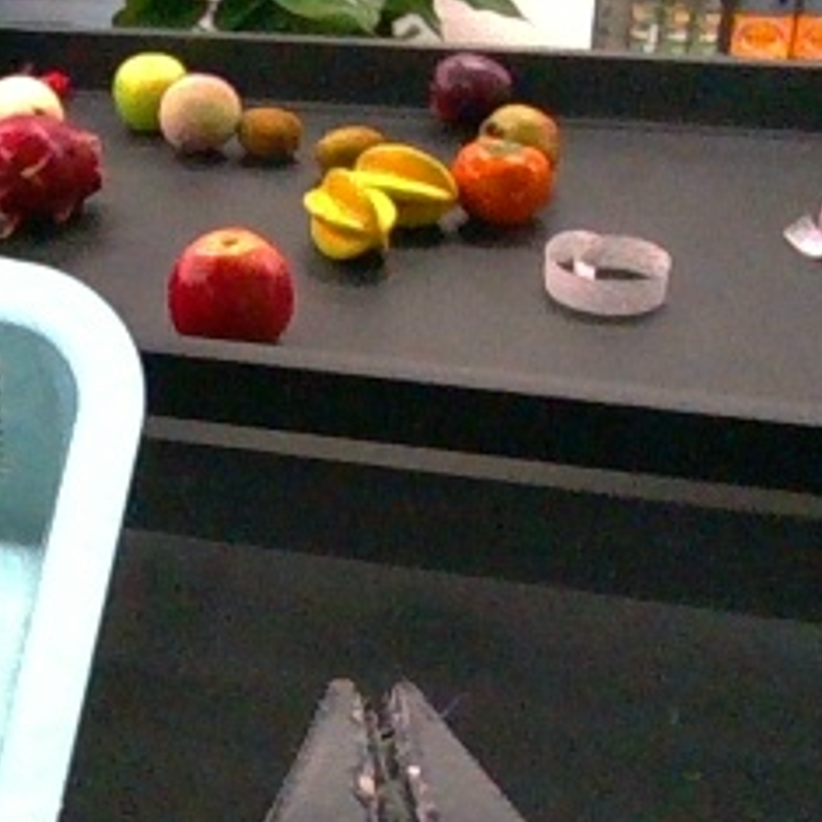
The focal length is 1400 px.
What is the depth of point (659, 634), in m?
0.752
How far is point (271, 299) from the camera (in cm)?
106.8
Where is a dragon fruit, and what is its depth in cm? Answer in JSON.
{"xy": [19, 176], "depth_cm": 125.0}
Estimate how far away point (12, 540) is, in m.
0.551
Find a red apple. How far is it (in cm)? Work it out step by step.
Pixel: (232, 285)
Endpoints: (169, 285), (295, 285)
Size in pixels = 295 − 169 = 126 px
True size ≈ 9.7 cm
Depth = focal length × true size ÷ size in pixels = 1400 × 9.7 ÷ 126 = 107.8 cm
